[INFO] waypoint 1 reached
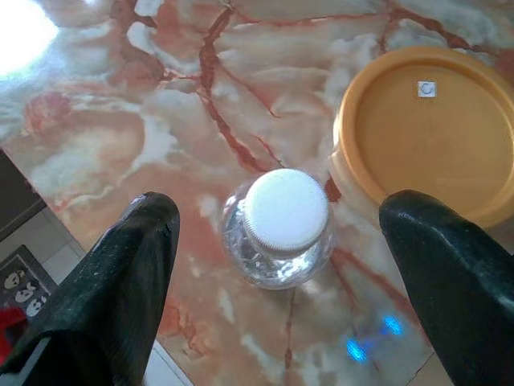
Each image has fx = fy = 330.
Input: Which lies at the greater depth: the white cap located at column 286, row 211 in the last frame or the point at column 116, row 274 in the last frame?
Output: the white cap located at column 286, row 211 in the last frame
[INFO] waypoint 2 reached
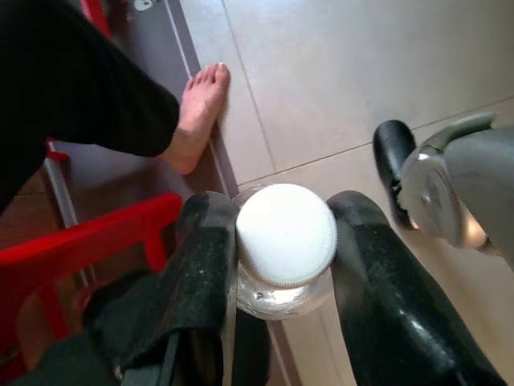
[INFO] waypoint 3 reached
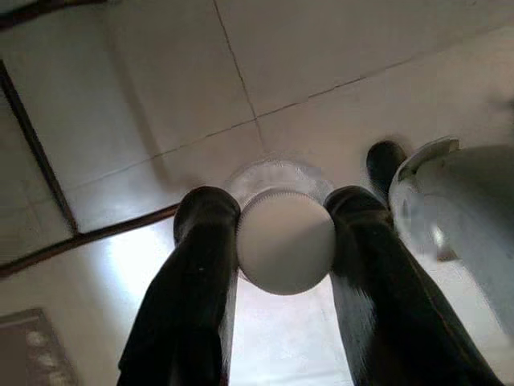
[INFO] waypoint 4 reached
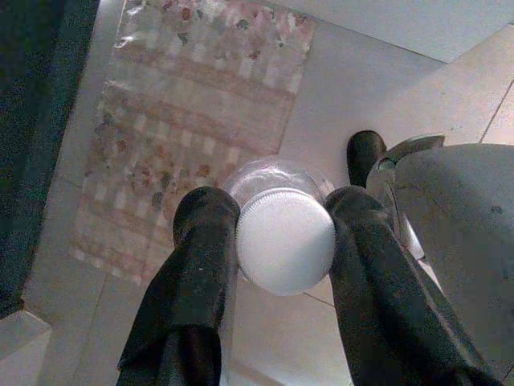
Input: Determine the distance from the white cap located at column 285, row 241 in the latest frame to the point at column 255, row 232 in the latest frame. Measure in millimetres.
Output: 8 millimetres
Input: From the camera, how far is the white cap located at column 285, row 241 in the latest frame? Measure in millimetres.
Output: 88 millimetres
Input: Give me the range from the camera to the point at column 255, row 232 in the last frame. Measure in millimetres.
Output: 88 millimetres
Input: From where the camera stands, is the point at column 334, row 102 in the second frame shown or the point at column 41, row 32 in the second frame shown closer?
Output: the point at column 41, row 32 in the second frame shown
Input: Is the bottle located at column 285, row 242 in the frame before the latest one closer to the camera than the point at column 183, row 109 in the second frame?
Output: yes
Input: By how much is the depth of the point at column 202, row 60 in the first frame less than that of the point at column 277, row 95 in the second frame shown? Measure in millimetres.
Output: 365 millimetres
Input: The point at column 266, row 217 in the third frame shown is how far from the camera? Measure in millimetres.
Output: 86 millimetres
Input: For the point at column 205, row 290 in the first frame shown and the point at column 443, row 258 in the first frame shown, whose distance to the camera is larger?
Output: the point at column 205, row 290 in the first frame shown
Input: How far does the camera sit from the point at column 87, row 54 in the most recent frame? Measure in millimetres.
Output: 678 millimetres
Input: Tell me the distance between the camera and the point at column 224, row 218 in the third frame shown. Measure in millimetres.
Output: 81 millimetres
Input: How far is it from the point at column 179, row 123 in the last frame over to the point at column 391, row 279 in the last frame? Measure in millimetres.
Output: 656 millimetres
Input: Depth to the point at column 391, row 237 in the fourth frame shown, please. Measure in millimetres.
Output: 71 millimetres
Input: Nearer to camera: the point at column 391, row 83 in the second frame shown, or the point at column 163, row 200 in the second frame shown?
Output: the point at column 391, row 83 in the second frame shown
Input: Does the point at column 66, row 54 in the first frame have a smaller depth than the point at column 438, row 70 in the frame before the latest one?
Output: yes
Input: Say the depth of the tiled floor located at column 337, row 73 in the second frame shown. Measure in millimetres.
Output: 618 millimetres
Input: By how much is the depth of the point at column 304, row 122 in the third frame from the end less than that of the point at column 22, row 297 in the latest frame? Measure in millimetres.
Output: 170 millimetres
